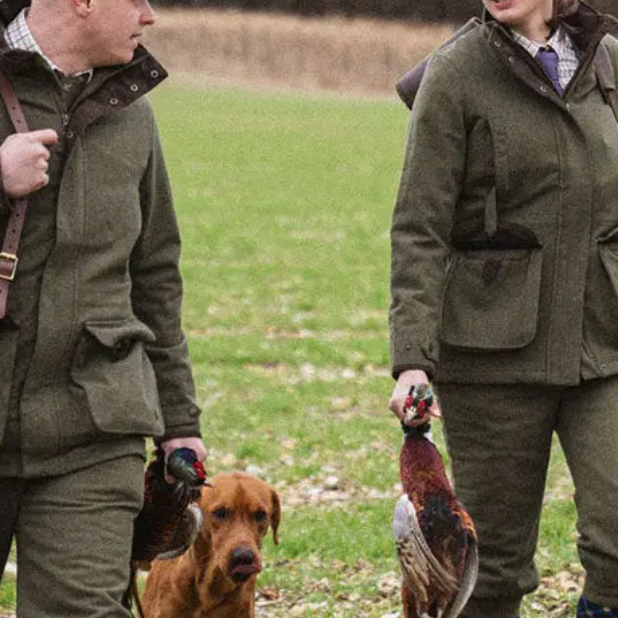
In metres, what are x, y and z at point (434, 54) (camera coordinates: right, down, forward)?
(0.37, -0.75, 4.89)

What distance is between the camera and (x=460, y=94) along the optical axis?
15.6ft

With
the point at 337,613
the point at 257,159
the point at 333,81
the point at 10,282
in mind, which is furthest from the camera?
the point at 333,81

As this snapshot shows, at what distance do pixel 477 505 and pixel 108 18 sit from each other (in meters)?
1.75

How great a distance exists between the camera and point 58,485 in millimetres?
4193

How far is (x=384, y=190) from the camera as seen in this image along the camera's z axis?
25466 millimetres

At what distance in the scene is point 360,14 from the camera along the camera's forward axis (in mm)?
76146

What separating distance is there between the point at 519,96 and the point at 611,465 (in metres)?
1.08

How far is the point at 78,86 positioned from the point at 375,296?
39.3 feet

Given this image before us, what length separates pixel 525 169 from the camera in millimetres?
4722

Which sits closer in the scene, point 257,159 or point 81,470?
point 81,470

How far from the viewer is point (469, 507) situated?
190 inches

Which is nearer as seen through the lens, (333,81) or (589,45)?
(589,45)

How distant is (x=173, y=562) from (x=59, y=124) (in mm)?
1656

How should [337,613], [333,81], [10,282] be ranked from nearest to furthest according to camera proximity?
[10,282] < [337,613] < [333,81]

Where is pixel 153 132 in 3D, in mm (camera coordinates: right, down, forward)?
(-428, -487, 4564)

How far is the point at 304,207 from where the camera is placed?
23.2 m

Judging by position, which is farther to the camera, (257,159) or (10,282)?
(257,159)

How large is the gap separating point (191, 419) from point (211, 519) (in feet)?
2.21

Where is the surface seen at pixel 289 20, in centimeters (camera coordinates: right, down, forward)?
(-68, -1004, 5751)

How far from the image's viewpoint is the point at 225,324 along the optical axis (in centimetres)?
1480

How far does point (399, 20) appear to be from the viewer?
72.3 metres

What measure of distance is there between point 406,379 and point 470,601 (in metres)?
0.74
